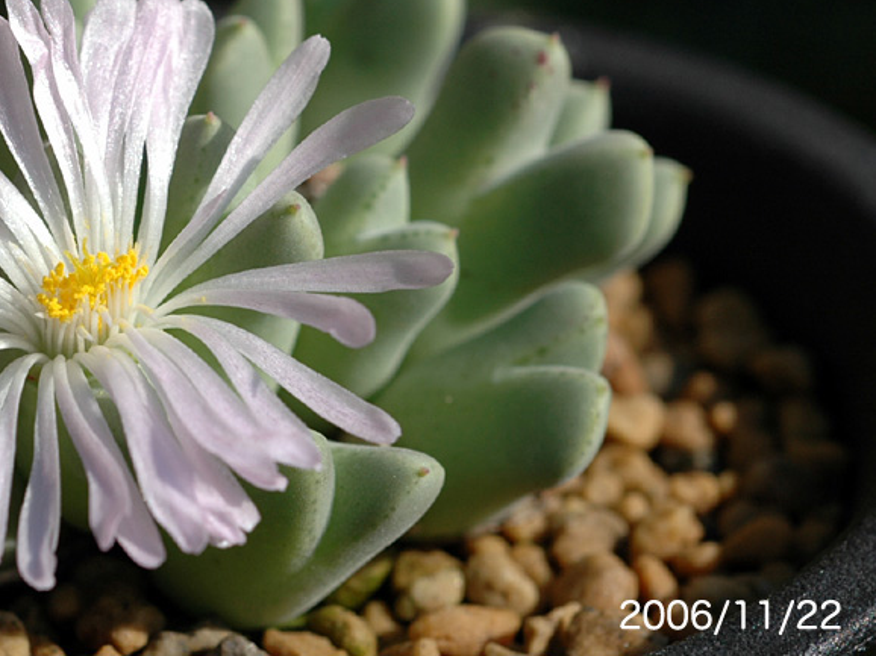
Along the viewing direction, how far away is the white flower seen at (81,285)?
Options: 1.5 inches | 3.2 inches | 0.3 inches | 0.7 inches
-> 3.2 inches
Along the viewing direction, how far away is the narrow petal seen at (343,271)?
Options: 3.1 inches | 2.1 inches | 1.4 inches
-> 3.1 inches
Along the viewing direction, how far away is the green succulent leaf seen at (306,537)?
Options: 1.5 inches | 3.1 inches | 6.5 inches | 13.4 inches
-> 3.1 inches
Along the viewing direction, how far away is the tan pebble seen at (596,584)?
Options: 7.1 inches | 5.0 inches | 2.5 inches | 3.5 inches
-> 3.5 inches
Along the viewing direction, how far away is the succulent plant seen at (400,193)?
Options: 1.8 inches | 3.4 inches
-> 3.4 inches
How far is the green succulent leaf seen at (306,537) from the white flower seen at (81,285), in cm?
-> 1.3 centimeters
